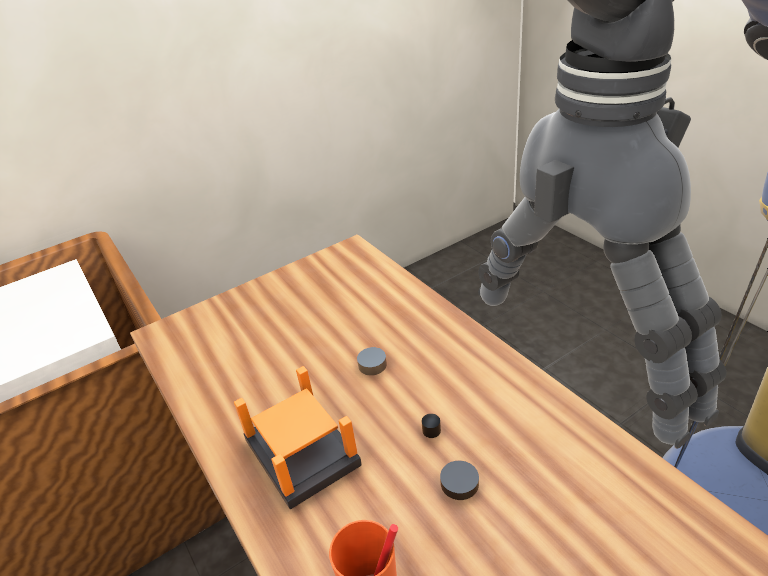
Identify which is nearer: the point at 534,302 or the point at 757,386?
the point at 757,386

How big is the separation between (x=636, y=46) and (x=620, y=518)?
76.5cm

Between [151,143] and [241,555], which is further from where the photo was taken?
[151,143]

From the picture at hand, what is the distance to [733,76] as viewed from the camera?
1973 mm

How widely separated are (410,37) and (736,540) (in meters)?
1.956

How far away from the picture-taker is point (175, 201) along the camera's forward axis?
202.6cm

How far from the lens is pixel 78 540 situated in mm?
1547

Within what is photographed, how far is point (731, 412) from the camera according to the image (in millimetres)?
1963

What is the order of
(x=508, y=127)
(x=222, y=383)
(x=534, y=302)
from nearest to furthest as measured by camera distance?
1. (x=222, y=383)
2. (x=534, y=302)
3. (x=508, y=127)

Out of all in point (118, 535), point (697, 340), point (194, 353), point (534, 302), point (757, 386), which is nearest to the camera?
point (697, 340)

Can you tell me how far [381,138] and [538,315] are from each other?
3.116 feet

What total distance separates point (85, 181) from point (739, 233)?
2.225 metres

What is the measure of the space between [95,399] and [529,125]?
2227mm

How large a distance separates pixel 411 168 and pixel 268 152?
2.191ft

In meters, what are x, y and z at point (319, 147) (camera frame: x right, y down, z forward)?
(-0.241, -0.524, 2.248)

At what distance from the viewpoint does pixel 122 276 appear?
1629 mm

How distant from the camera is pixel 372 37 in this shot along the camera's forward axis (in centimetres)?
216.4

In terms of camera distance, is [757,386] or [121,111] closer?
[121,111]

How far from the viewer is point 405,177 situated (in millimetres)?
2553

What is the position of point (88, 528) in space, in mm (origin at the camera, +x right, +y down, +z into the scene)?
(-759, 618, 1547)

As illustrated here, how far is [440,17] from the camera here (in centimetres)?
228.9

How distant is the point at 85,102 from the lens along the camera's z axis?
173.8cm

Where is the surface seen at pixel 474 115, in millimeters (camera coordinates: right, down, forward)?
(393, -749, 2614)
